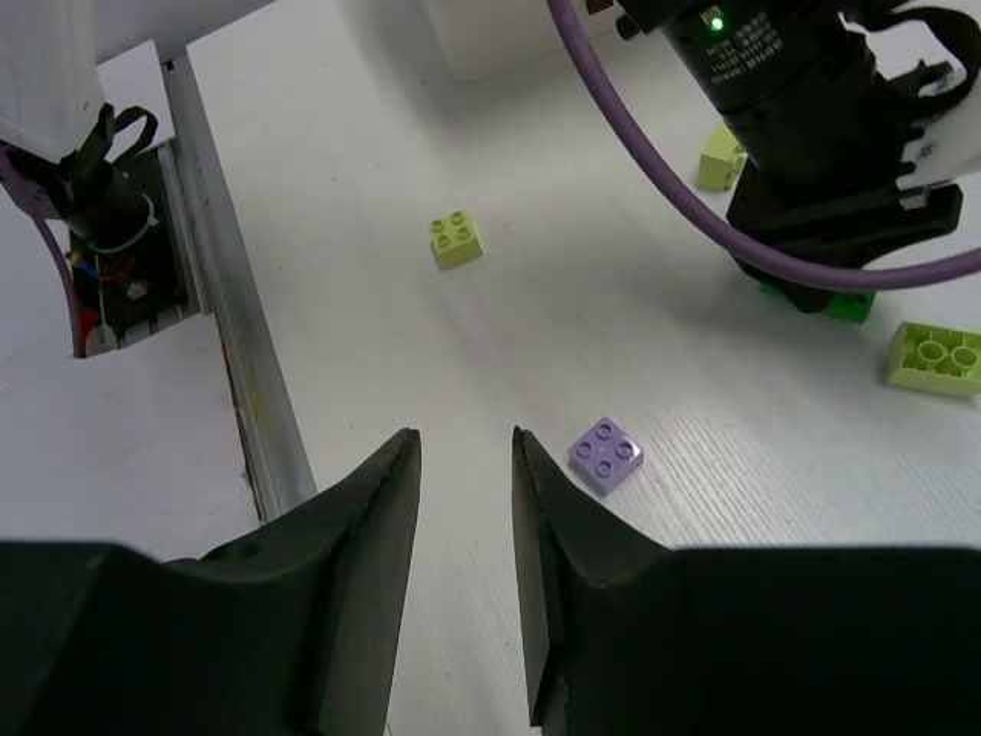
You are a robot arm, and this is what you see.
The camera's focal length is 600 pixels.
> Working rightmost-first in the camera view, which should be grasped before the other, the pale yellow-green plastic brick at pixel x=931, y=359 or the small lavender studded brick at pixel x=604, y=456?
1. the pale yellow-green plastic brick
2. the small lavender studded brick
1
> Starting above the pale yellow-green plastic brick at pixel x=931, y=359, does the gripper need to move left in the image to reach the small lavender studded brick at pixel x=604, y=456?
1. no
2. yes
2
